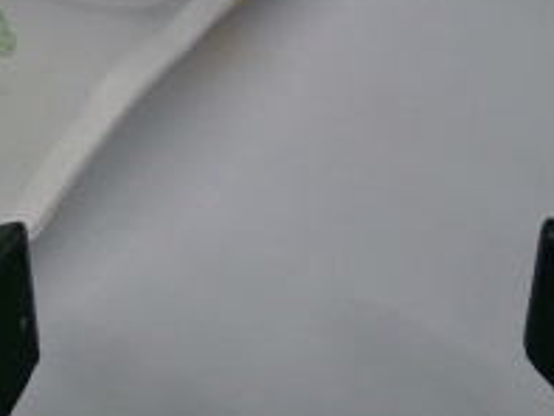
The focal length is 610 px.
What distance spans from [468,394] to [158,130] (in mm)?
125

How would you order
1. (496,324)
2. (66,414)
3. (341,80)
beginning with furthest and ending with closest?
(341,80) > (496,324) > (66,414)

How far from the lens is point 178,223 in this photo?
181 millimetres

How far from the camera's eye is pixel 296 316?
169 mm

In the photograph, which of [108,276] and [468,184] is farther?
[468,184]

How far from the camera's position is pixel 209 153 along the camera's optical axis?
8.05 inches

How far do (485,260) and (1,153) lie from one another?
6.02 inches

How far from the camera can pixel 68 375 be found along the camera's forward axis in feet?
0.465

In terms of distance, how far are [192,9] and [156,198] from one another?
6.3 centimetres

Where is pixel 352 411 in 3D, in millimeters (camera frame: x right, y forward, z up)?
(19, 154, -51)

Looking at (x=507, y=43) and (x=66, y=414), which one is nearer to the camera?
(x=66, y=414)

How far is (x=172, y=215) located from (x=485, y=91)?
0.506 ft

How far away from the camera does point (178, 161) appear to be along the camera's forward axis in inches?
7.82

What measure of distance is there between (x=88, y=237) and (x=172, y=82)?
81 millimetres

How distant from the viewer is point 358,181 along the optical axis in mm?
212

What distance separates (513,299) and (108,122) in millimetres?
131

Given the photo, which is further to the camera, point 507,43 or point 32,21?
point 507,43

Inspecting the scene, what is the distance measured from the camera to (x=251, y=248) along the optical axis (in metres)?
0.181

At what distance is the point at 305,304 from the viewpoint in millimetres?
172

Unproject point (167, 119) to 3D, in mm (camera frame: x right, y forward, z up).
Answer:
(-39, 212, 31)

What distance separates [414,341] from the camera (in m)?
0.173

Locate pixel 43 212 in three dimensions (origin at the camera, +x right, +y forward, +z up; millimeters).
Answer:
(-58, 148, -1)

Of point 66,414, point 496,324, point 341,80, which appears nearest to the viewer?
point 66,414
